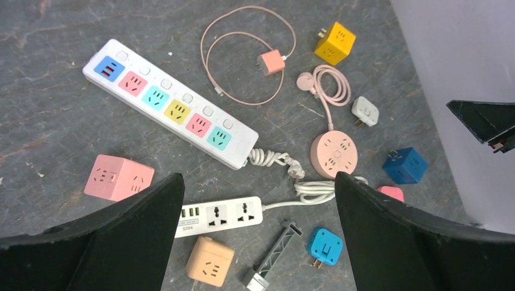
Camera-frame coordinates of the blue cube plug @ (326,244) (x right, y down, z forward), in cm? (12.7, 19.2, 51.3)
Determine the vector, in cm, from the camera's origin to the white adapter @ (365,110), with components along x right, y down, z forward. (23.9, -8.2, 60.1)
